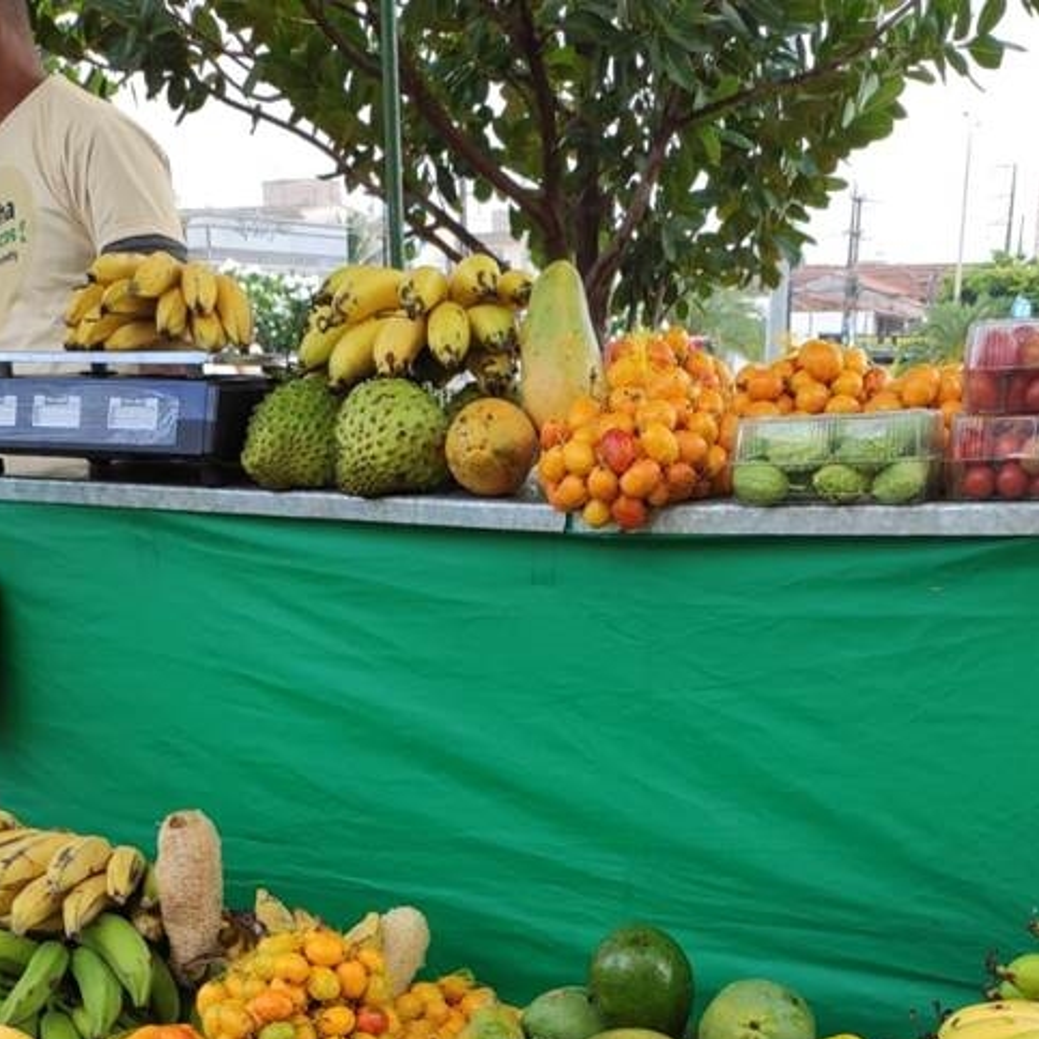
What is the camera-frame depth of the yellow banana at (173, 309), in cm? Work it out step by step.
Edge pixels: (173, 287), (175, 339)
Actual span across the line of sight: about 13.3 cm
Span in the image = sqrt((175 - 173)^2 + (339 - 287)^2) = 52 px
Focal length: about 1240 px
Depth = focal length * actual span / span in the image = 1240 * 13.3 / 52 = 317.2 cm
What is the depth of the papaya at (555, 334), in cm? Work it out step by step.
Edge pixels: (561, 260), (561, 418)
Actual span across the line of sight: about 34.3 cm
Span in the image = 418 - 260 = 158 px
Depth = focal length * actual span / span in the image = 1240 * 34.3 / 158 = 269.2 cm
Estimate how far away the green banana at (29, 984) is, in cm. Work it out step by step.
Edge pixels: (60, 941), (9, 1026)
Actual span across the line of sight: about 21.6 cm
Span in the image = sqrt((60 - 9)^2 + (1026 - 941)^2) = 99 px
Depth = focal length * actual span / span in the image = 1240 * 21.6 / 99 = 270.5 cm
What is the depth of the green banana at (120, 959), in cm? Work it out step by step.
Edge pixels: (86, 928), (149, 1005)
Actual span across the line of sight: about 21.7 cm
Span in the image = sqrt((149 - 86)^2 + (1005 - 928)^2) = 99 px
Depth = focal length * actual span / span in the image = 1240 * 21.7 / 99 = 271.8 cm
